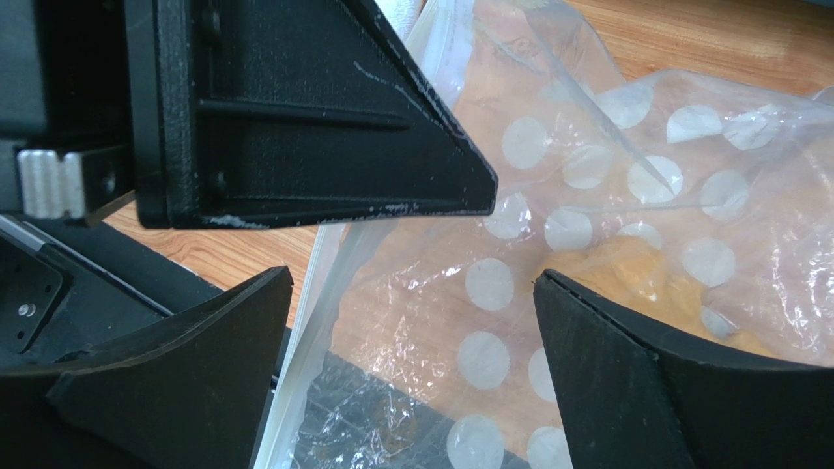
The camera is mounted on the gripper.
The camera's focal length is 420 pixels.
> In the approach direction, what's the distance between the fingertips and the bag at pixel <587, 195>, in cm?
Around 11 centimetres to go.
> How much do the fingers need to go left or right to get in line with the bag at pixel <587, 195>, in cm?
Roughly 11 centimetres right for the bag at pixel <587, 195>.
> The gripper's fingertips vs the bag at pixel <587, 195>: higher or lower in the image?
The gripper's fingertips are lower in the image.
